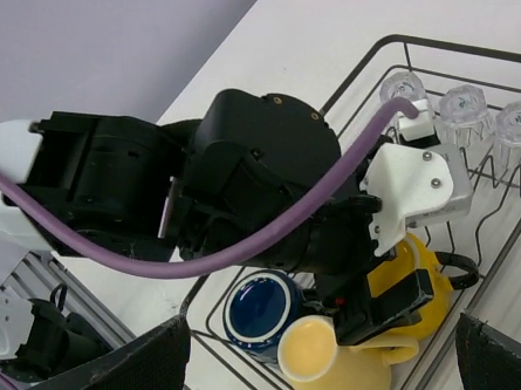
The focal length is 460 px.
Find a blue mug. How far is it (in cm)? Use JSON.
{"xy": [267, 301], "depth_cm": 43.5}
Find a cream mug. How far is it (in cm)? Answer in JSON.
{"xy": [345, 381], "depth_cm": 37.6}
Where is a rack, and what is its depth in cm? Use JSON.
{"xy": [505, 203], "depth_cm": 50.0}
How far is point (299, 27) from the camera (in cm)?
79.3
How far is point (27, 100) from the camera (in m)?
0.722
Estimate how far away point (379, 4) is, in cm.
73.6
